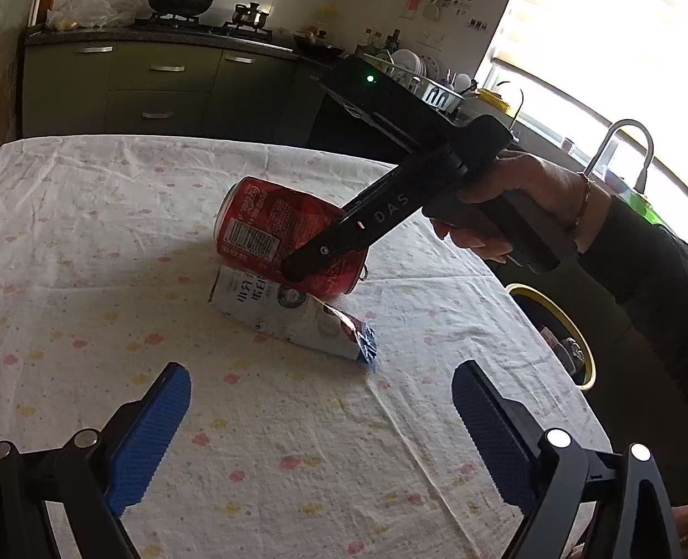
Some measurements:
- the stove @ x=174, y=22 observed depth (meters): 1.091
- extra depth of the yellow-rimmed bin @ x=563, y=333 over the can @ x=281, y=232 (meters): 0.315
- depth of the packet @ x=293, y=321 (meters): 0.221
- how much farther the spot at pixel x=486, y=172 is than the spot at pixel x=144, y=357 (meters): 0.028
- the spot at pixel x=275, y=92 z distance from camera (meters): 1.442
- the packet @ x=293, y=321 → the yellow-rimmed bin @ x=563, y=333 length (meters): 0.572
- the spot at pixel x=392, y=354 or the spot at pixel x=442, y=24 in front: spot at pixel x=392, y=354
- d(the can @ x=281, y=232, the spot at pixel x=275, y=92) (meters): 1.507
